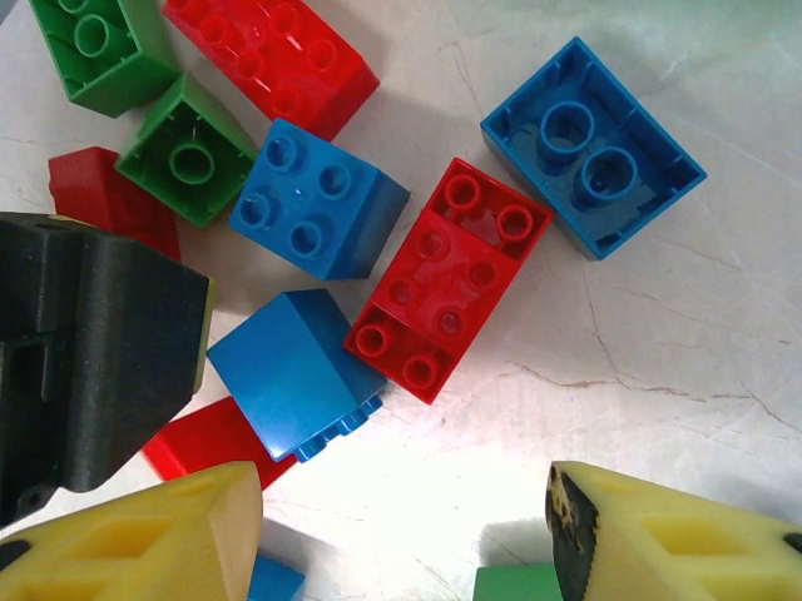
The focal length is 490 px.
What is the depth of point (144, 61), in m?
0.16
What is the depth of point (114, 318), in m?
0.10
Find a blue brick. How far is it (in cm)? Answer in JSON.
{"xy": [293, 369], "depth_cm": 13.7}
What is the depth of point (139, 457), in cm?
18.8
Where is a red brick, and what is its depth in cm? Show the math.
Position in the image: (451, 276)
Edges: (389, 377), (505, 185)
Span in pixels = sqrt((505 - 389)^2 + (377 - 185)^2) = 224 px
Actual span: about 6.2 cm
Depth = focal length * actual span / span in pixels = 490 * 6.2 / 224 = 13.6 cm
